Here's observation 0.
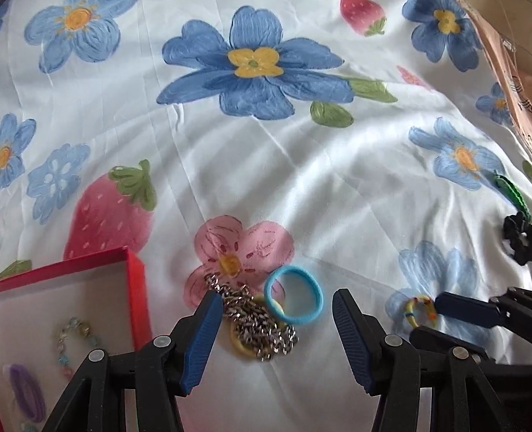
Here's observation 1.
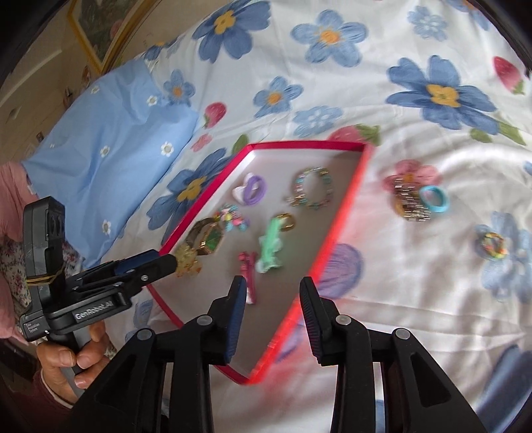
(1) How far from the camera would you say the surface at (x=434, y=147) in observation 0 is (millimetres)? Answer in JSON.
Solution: {"answer_mm": 229}
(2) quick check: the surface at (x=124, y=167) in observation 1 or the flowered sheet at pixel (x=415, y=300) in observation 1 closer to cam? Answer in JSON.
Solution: {"answer": "flowered sheet at pixel (x=415, y=300) in observation 1"}
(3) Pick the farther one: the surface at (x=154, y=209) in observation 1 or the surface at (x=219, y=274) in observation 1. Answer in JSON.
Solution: {"answer": "surface at (x=154, y=209) in observation 1"}
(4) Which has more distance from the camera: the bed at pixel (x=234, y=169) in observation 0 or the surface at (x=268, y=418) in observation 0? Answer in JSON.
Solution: {"answer": "bed at pixel (x=234, y=169) in observation 0"}
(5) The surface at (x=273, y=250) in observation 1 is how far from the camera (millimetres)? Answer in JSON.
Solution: {"answer_mm": 212}
